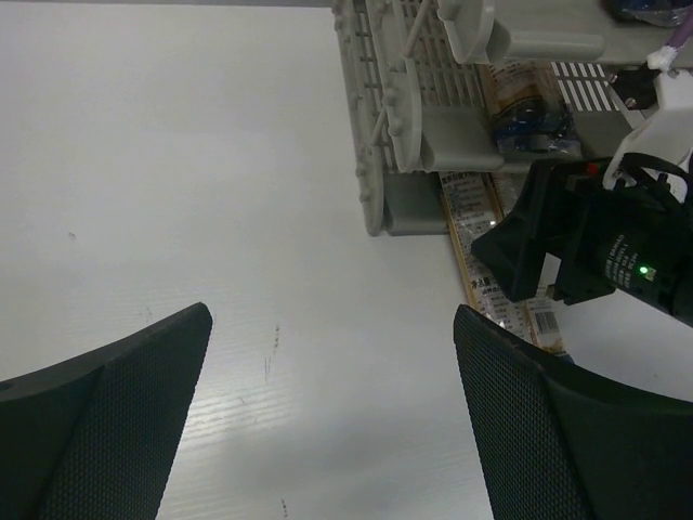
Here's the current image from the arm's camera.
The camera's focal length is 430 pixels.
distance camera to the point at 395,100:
33.4 centimetres
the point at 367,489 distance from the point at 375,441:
3.5 centimetres
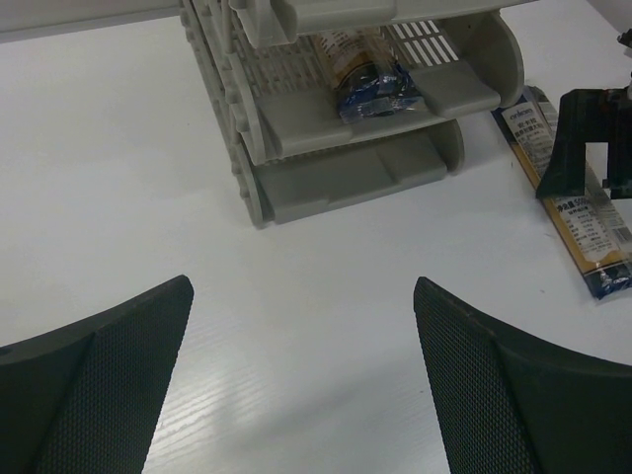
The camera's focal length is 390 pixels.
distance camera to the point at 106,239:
36.3 centimetres
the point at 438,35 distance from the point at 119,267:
39.9 centimetres
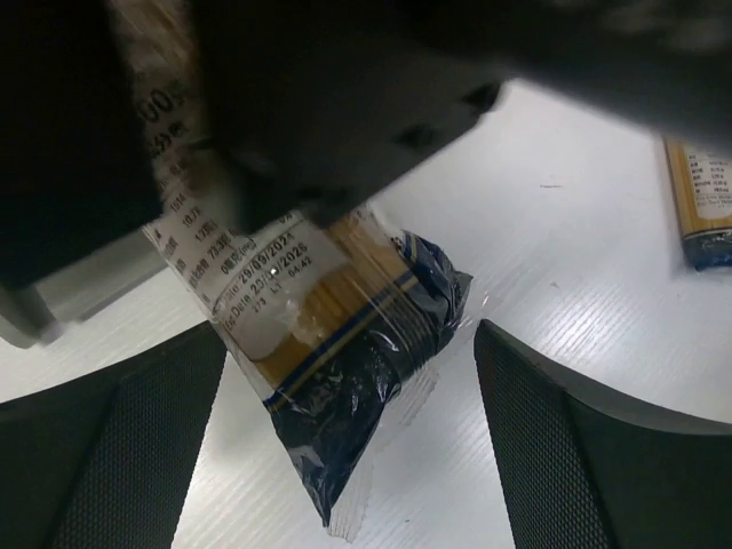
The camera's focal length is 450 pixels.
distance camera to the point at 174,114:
11.1 centimetres
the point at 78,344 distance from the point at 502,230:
26.2 centimetres
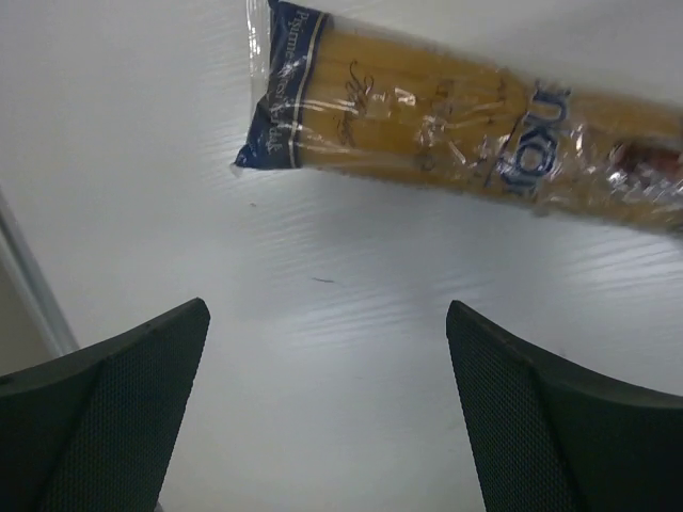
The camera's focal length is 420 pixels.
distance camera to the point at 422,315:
24.5 centimetres
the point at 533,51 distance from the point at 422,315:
14.6 centimetres
